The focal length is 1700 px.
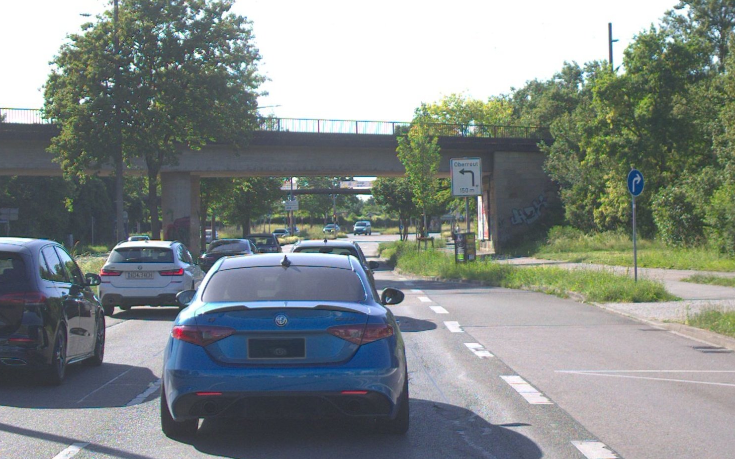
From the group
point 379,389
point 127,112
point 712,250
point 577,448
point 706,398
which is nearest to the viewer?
point 379,389

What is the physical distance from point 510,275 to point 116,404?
35245 millimetres

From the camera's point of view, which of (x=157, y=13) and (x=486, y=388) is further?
(x=157, y=13)

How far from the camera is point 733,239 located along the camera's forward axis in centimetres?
5232

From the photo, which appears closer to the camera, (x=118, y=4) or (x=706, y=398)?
(x=706, y=398)

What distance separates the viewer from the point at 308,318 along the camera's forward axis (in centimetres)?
1187

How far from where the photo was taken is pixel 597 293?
3958 cm

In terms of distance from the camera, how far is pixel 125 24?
2431 inches

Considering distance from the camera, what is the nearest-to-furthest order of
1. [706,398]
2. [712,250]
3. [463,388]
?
1. [706,398]
2. [463,388]
3. [712,250]

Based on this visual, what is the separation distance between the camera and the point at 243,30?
6282 centimetres

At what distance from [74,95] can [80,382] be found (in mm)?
45035

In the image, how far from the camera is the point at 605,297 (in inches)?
1512

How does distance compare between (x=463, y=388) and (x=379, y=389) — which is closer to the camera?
(x=379, y=389)

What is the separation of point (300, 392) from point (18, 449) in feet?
7.96

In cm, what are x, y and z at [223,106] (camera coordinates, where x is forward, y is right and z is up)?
(6064, -512, 436)

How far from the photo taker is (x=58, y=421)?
48.0 feet

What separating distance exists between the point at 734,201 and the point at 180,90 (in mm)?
19710

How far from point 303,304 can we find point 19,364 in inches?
196

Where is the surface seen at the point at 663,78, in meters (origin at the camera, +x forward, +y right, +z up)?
(79.03, 13.73, 6.96)

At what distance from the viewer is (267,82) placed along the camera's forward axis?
6123 cm

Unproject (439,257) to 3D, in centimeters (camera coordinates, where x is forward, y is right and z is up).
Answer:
(6174, 260, -99)

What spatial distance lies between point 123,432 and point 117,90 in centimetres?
4755

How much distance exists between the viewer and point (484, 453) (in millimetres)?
12620
